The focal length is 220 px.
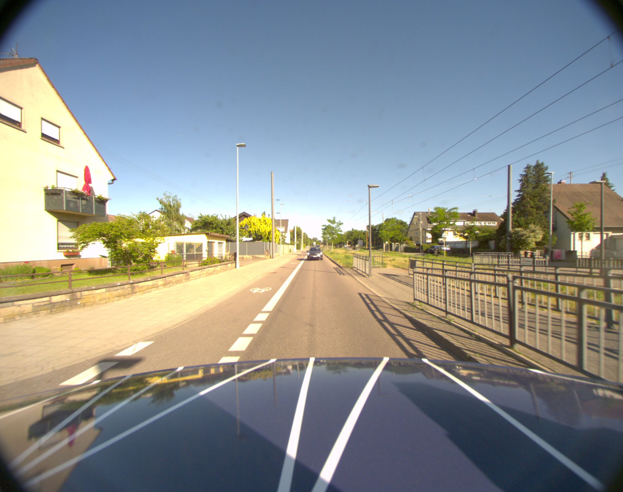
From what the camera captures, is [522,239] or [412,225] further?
[412,225]

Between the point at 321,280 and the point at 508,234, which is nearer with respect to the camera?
the point at 321,280

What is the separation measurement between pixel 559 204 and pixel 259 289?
3607cm

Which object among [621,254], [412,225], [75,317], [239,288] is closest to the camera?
[75,317]

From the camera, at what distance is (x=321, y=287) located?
361 inches

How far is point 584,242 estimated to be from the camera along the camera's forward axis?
24112 mm

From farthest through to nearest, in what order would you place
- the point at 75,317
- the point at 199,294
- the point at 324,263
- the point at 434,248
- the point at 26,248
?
the point at 434,248 → the point at 324,263 → the point at 26,248 → the point at 199,294 → the point at 75,317

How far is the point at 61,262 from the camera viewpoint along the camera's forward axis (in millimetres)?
12410

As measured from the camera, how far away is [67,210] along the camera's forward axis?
11732 millimetres

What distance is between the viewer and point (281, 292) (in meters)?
8.44

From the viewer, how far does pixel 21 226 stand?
34.7ft

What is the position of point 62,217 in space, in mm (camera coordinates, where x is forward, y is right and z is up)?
(12458, -14231, 1753)

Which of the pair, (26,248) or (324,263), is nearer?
(26,248)

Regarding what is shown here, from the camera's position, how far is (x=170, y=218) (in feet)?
136

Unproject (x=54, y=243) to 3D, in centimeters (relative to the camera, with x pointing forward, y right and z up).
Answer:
(1201, -1420, 29)

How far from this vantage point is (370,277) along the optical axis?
1082 centimetres

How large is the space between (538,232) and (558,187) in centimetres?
1011

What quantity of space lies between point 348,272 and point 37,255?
16.6 metres

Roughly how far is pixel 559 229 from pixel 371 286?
102ft

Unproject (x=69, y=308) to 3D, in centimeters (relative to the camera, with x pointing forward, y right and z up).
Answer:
(527, -586, -145)

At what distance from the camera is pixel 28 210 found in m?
10.9

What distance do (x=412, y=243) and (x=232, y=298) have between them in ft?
180

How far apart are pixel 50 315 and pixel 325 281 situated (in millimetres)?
8652
